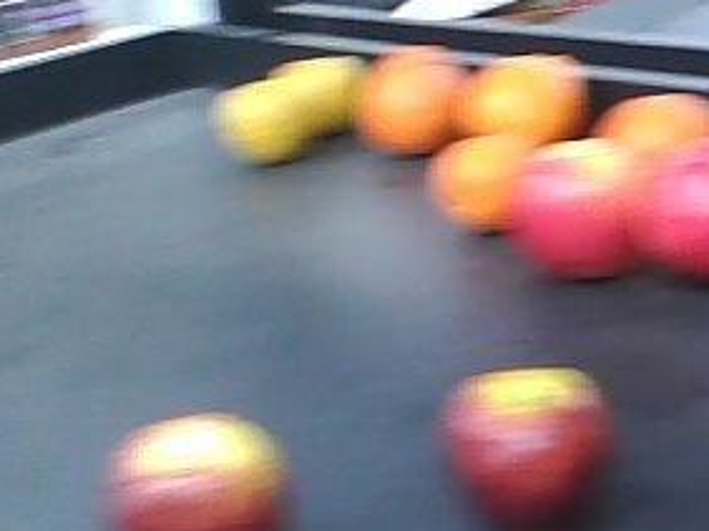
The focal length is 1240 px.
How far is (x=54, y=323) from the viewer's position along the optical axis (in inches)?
36.49

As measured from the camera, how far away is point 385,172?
1.16 metres

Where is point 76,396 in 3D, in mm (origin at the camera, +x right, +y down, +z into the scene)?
(-175, 84, 808)

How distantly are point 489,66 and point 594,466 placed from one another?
0.70m

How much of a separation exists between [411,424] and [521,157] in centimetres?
30.7

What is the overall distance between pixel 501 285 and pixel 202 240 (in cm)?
29.0

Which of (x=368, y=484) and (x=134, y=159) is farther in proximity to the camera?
(x=134, y=159)

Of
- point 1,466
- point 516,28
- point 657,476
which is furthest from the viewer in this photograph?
point 516,28

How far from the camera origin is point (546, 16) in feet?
5.15

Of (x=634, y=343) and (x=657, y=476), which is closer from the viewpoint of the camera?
(x=657, y=476)

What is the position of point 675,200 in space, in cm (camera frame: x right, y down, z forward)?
(20.5, -4.2, 79.0)

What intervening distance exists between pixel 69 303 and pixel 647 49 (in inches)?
22.86

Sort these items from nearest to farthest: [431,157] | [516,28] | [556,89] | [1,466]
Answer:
[1,466]
[556,89]
[431,157]
[516,28]

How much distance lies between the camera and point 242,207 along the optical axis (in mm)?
1112

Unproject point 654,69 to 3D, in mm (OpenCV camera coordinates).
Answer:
(282, -185, 1169)

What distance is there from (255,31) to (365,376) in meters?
0.81

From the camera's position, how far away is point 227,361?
827 mm

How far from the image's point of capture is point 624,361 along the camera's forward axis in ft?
2.43

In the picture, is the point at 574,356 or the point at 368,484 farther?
the point at 574,356

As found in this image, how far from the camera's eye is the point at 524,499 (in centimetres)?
54.0

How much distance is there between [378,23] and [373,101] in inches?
12.10

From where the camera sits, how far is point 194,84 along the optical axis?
61.28 inches

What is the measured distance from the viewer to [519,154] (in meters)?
0.95
